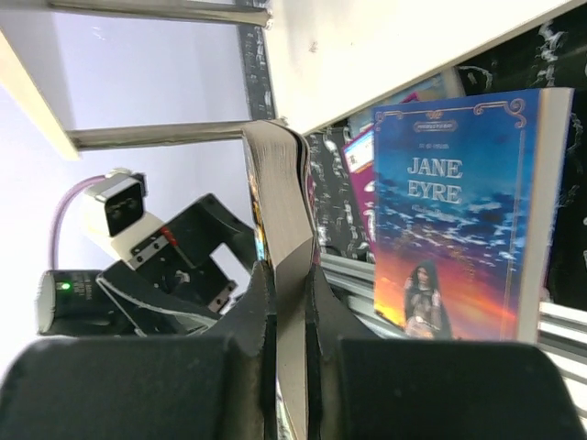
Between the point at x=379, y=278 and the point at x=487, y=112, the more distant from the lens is the point at x=379, y=278.
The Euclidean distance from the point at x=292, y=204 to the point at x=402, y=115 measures 20.6 centimetres.
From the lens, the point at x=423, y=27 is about 28.1 centimetres away.
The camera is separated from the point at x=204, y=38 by 84.1 centimetres.
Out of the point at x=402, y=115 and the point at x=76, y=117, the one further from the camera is the point at x=76, y=117.
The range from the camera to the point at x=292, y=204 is 12.7 centimetres.
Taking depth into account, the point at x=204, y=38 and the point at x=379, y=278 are 75.3 centimetres apart.
